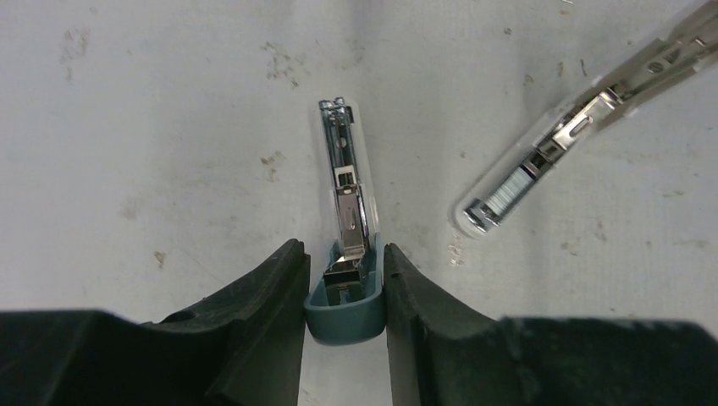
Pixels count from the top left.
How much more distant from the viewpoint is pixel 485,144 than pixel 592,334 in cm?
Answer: 21.6
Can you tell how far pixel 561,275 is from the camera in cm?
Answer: 24.2
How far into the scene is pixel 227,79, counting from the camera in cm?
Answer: 24.9
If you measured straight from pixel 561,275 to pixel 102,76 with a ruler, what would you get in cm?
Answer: 33.8
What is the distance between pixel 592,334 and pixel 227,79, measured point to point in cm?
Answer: 26.2
